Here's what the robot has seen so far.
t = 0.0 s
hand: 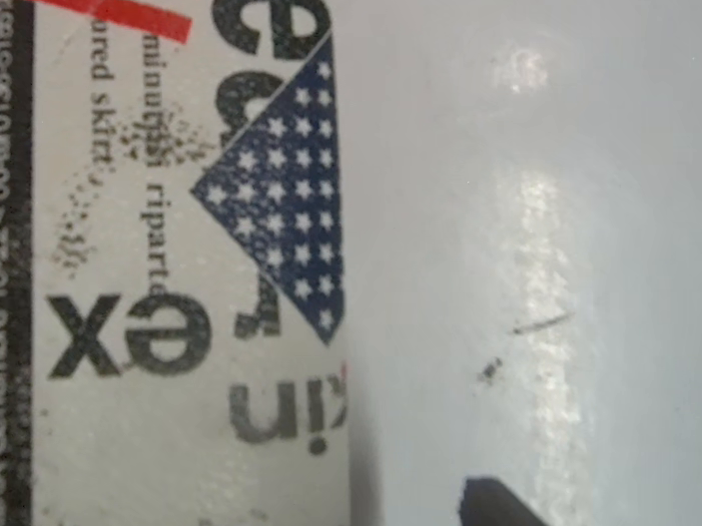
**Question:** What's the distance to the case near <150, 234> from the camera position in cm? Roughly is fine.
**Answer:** The depth is 9 centimetres.

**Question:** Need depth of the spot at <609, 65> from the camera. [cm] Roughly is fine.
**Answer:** That's 14 centimetres.

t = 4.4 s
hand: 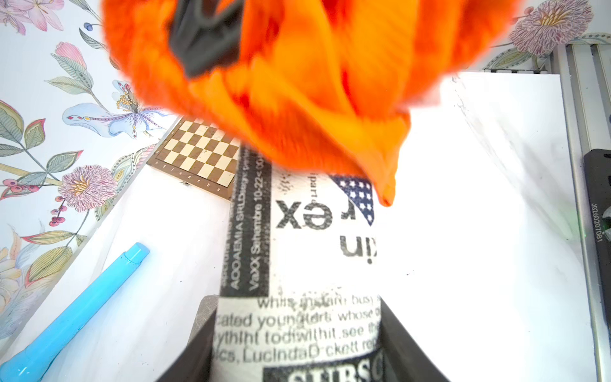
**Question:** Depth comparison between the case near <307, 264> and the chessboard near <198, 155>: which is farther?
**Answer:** The chessboard is further.

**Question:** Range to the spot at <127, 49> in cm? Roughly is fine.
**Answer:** Roughly 6 centimetres.

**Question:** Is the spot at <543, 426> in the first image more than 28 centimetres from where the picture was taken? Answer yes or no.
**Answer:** No.

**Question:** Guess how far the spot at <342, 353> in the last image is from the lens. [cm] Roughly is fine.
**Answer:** 6 centimetres.

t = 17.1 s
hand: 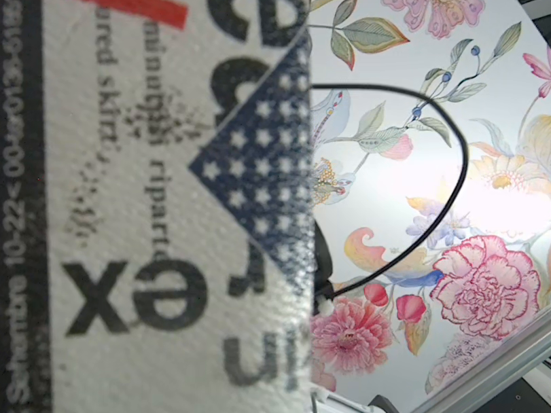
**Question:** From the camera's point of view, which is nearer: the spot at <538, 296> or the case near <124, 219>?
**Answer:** Should be the case near <124, 219>.

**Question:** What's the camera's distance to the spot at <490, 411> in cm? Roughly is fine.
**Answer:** I'd say 95 centimetres.

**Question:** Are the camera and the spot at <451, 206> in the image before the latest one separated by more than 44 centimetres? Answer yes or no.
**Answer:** No.

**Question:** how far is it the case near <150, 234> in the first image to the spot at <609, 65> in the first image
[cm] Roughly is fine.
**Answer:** 10 centimetres or so.

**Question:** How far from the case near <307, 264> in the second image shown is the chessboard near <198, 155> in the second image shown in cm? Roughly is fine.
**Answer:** I get 42 centimetres.

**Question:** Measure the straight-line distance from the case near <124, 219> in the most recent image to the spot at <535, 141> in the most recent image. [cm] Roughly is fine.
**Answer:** They're about 84 centimetres apart.

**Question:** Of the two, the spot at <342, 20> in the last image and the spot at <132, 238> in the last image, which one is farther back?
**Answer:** The spot at <342, 20> in the last image.

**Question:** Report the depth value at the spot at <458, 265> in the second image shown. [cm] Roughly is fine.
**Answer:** Approximately 25 centimetres.

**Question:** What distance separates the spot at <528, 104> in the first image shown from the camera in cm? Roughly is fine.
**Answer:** Roughly 13 centimetres.

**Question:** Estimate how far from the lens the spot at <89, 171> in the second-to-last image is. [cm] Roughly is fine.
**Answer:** 43 centimetres.

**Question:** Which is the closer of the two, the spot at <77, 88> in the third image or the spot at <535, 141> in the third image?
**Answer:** That would be the spot at <77, 88> in the third image.

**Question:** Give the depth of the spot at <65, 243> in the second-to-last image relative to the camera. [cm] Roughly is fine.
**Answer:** Its depth is about 41 centimetres.

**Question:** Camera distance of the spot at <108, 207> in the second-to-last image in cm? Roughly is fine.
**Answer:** I'd estimate 46 centimetres.

